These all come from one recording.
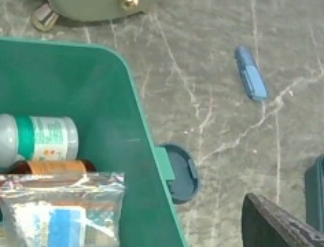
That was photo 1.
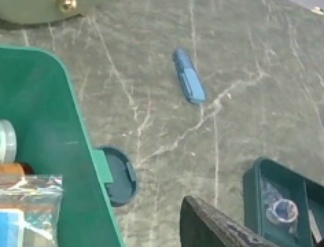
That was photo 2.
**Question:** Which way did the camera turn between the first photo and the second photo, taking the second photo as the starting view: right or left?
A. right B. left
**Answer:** B

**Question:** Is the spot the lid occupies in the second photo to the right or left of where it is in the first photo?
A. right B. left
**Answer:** B

